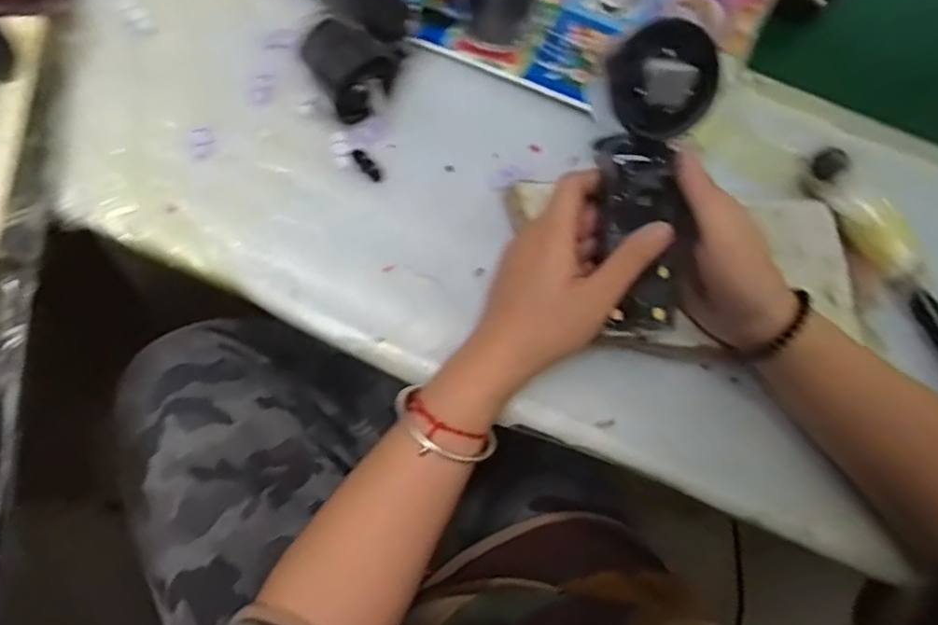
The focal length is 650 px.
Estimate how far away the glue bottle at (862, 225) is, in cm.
43.0
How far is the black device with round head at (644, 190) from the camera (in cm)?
35.7
